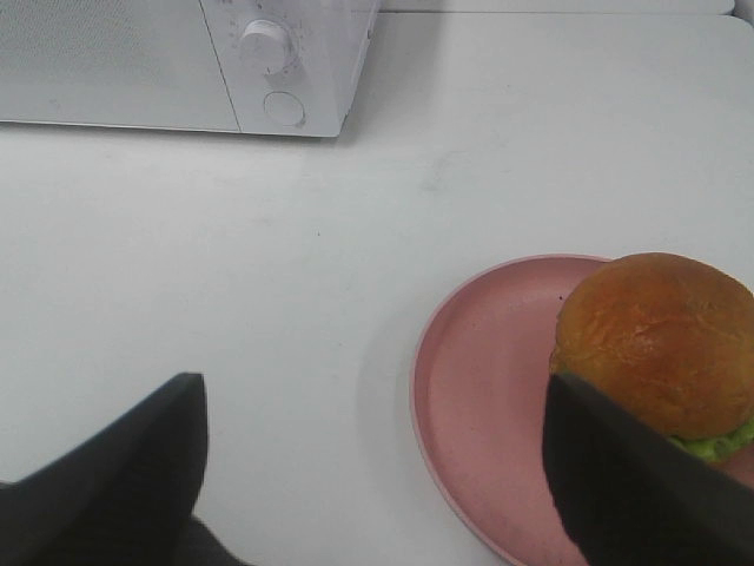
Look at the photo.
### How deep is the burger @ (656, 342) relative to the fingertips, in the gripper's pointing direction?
About 14.8 centimeters, forward only.

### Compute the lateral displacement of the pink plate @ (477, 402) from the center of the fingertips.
I'd say 6.7 centimeters to the right.

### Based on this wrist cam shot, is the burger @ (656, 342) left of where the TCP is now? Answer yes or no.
no

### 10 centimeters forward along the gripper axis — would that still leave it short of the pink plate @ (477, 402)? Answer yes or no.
yes

